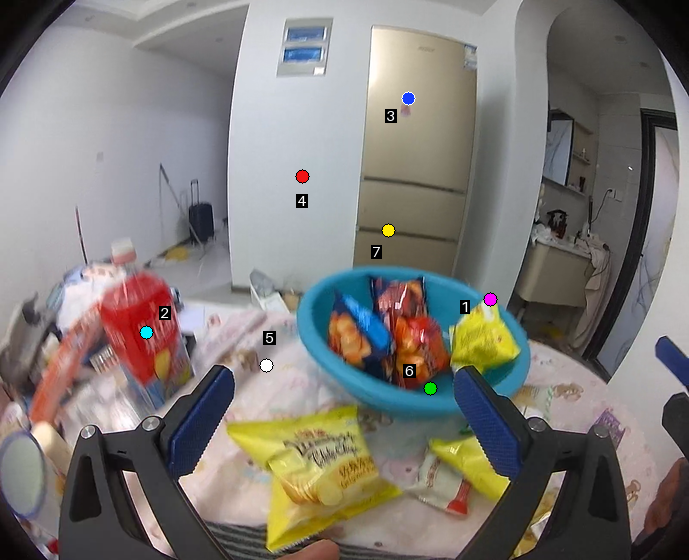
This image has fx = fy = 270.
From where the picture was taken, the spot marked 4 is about 164.9cm away.
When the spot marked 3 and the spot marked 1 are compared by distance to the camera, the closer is the spot marked 1.
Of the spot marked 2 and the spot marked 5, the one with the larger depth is the spot marked 5.
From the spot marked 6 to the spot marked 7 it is 100.4cm.
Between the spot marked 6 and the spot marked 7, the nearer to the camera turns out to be the spot marked 6.
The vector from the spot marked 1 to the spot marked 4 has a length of 156.9cm.
